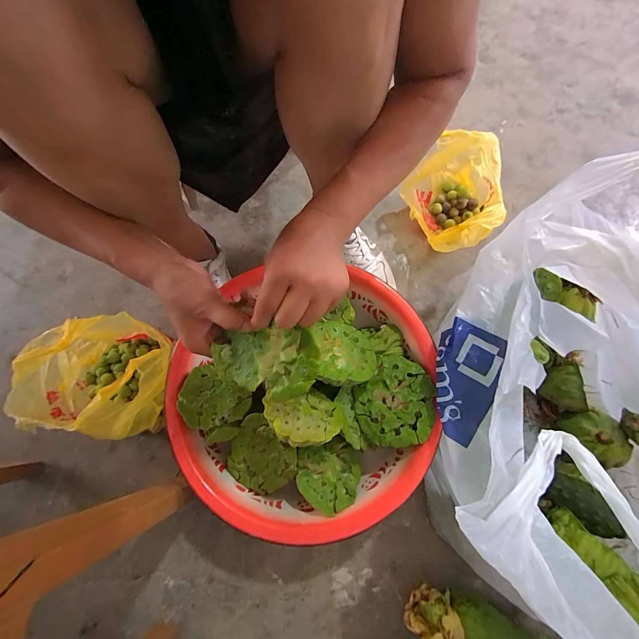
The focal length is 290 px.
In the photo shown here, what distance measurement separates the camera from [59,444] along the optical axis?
0.45 m

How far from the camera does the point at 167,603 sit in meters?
0.38

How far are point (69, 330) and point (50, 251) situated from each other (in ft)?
0.99

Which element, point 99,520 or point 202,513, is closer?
point 99,520

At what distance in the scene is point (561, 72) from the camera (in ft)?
2.41

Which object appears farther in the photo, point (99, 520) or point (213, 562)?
point (213, 562)

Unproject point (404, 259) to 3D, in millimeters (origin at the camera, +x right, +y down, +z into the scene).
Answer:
(160, -113, 558)

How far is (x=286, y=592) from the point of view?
0.39m

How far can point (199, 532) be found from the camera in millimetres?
411

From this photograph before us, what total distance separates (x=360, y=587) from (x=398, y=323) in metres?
0.36

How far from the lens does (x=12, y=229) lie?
58.8 cm

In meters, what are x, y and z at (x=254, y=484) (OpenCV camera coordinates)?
(-0.083, 0.210, 0.376)

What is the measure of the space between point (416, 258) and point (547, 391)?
0.976ft

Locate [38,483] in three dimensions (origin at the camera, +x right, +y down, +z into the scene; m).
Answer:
(-0.416, 0.243, 0.435)

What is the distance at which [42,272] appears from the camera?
0.55 meters

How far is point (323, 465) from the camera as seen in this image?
1.231 feet

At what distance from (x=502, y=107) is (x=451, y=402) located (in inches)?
29.20

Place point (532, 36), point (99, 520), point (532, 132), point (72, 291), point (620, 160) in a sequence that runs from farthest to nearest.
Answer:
point (532, 36), point (532, 132), point (72, 291), point (620, 160), point (99, 520)

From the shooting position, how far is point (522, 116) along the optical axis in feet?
2.21

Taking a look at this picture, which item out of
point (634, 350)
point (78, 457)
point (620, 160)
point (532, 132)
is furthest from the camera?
point (532, 132)

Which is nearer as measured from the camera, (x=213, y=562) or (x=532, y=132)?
(x=213, y=562)

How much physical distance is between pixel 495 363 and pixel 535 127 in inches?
26.09

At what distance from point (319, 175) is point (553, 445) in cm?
36.9
